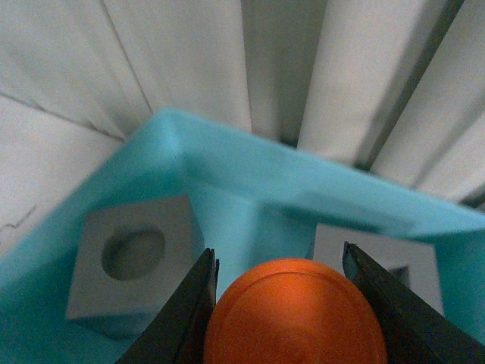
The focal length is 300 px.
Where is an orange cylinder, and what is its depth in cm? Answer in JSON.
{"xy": [290, 310], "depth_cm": 7.6}
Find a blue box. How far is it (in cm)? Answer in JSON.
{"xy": [260, 193], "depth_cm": 32.2}
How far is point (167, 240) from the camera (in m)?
0.23
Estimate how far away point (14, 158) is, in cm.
39.1
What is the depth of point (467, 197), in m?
0.22
